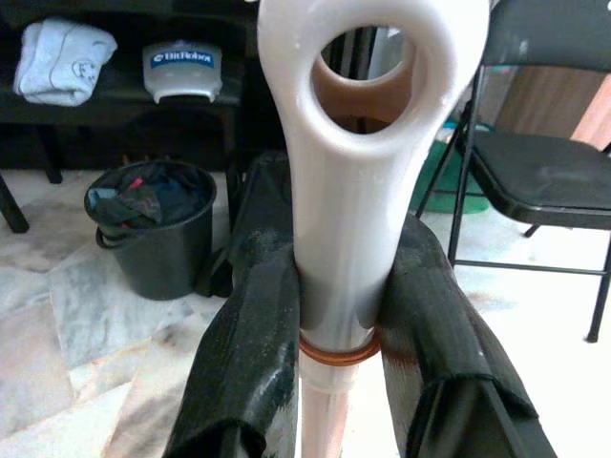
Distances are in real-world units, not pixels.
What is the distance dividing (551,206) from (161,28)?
0.97m

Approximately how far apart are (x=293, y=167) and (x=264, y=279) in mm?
22

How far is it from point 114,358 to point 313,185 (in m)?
0.97

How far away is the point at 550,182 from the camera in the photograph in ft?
2.75

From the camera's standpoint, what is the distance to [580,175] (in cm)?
87.8

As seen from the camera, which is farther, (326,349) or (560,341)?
(560,341)

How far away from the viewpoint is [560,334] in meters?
1.03

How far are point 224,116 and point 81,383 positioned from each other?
66.7cm

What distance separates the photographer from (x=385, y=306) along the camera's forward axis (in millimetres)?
84

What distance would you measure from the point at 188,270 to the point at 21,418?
0.43m

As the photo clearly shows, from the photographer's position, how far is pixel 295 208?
0.07 meters

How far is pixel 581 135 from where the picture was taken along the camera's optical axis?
1263mm

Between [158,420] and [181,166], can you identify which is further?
[181,166]

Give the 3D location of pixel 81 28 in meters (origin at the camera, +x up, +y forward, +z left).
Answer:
(0.448, 0.882, 0.519)

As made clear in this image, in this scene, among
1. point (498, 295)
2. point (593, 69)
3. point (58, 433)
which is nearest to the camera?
point (58, 433)

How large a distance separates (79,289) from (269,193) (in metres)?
0.55

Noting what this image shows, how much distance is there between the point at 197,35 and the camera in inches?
38.49

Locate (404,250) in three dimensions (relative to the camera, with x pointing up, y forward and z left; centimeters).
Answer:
(-0.5, 8.2, -2.0)

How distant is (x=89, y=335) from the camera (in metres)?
0.91

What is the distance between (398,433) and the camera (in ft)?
0.24

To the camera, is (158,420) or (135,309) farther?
(135,309)

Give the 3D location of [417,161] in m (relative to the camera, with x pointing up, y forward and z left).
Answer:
(0.010, 0.062, -0.017)

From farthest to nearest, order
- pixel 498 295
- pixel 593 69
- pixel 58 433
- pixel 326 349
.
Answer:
pixel 498 295 > pixel 593 69 > pixel 58 433 > pixel 326 349
